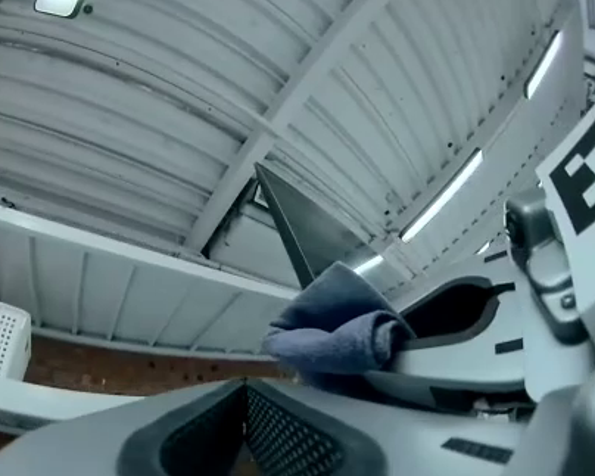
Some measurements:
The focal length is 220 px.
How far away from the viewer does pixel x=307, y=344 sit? 12.0 centimeters
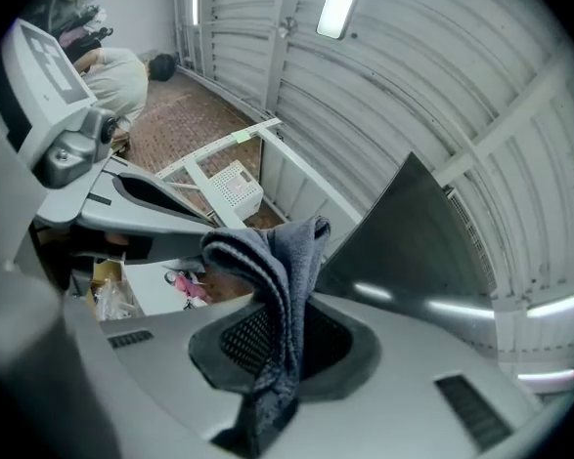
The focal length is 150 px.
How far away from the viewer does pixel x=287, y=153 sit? 68.6 centimeters
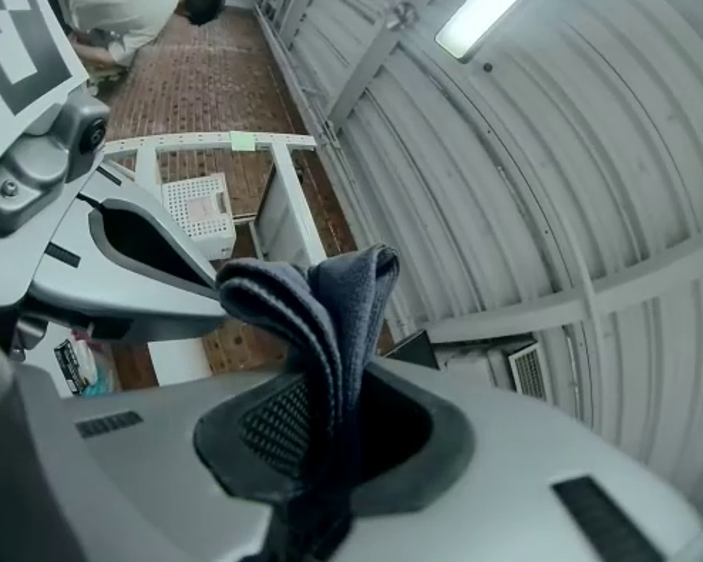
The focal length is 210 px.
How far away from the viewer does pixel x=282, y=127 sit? 149.3 centimeters
